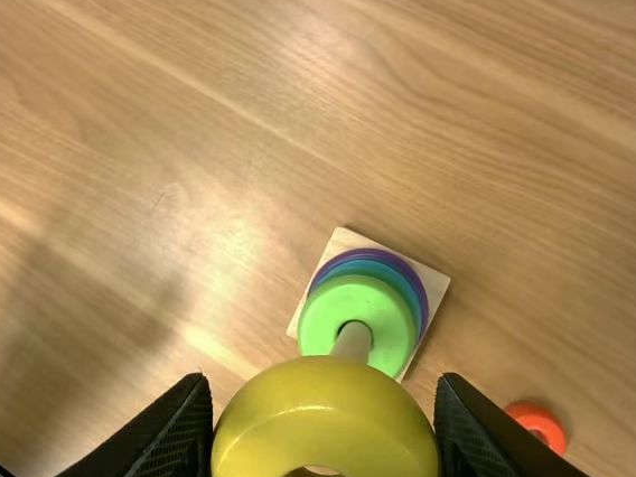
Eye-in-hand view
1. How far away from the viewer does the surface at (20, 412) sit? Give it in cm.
34.8 cm
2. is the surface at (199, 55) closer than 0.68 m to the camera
yes
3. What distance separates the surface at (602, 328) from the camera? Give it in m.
0.287 m
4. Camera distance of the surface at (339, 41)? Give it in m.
0.313 m
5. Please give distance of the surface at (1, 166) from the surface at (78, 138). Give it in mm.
72 mm
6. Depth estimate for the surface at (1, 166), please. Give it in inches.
13.8 in
